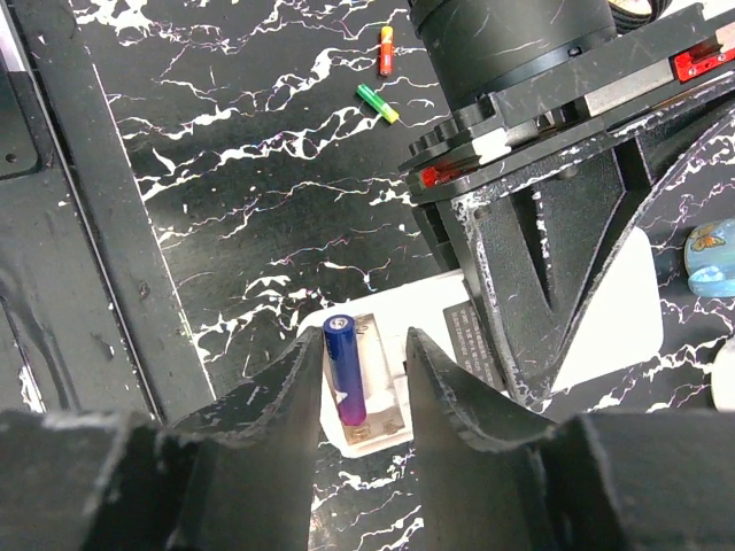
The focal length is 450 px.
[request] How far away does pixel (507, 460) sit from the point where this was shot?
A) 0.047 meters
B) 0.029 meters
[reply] A) 0.047 meters
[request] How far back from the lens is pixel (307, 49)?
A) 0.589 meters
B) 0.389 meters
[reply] B) 0.389 meters
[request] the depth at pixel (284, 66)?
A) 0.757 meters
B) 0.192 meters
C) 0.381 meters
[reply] C) 0.381 meters
